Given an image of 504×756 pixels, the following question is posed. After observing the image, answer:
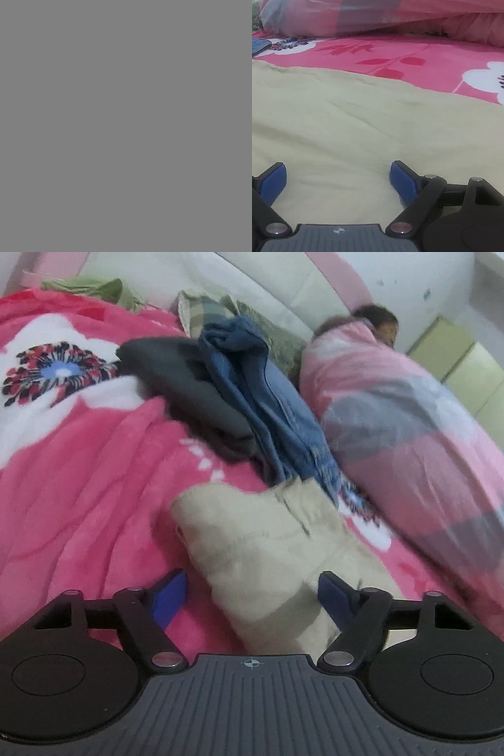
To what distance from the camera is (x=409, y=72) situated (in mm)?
342

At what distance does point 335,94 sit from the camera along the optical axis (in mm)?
218

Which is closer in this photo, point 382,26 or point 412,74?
point 412,74

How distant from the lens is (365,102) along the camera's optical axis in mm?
208

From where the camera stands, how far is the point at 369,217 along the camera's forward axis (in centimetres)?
11.2

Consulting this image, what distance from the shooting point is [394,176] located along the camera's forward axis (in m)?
0.13

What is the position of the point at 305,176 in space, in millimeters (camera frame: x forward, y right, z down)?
(144, -51, 36)

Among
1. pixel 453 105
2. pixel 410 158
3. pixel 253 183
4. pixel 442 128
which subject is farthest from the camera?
pixel 453 105

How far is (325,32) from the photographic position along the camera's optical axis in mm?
544

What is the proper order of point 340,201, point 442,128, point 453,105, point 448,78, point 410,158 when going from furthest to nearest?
point 448,78 > point 453,105 > point 442,128 > point 410,158 > point 340,201

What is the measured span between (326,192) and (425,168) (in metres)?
0.07

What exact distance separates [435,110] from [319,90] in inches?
4.85

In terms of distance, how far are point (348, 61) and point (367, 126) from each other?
25.0cm

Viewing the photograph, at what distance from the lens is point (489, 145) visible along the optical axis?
168 millimetres

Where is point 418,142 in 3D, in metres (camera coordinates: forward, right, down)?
(0.165, 0.032, 0.013)

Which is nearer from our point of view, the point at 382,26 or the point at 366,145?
the point at 366,145

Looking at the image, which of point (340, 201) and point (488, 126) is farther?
point (488, 126)

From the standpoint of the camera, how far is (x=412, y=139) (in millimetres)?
168

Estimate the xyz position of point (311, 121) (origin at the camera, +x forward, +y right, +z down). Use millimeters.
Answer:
(177, -57, -4)

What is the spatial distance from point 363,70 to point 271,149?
0.23 metres

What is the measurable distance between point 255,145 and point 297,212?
0.07 m

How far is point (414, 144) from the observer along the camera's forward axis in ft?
0.54

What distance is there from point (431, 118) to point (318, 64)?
269mm
